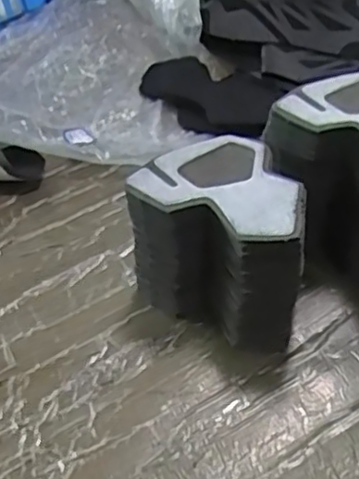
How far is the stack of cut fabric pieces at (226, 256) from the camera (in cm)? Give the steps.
Opposite edges: (231, 135), (233, 347)
True span ≈ 16.0 cm
Span in pixels = √((233 - 231)² + (347 - 135)²) = 212 px
Focal length ≈ 630 px
Depth = focal length · true span / span in pixels = 630 · 16.0 / 212 = 47.5 cm
